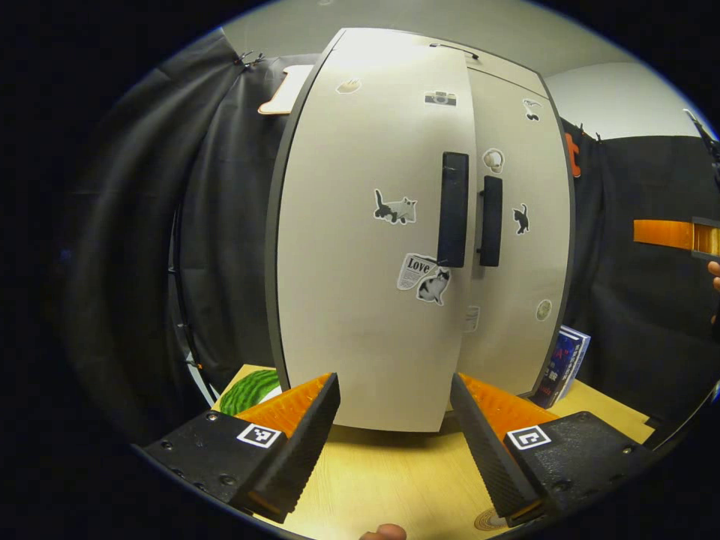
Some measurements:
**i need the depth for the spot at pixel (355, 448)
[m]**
0.362

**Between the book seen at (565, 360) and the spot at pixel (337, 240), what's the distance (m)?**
0.509

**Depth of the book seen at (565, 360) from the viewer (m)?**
0.324

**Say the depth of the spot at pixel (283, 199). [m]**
0.263

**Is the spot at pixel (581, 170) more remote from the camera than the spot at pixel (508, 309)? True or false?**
True.

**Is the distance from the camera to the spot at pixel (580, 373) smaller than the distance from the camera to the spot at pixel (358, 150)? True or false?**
False.

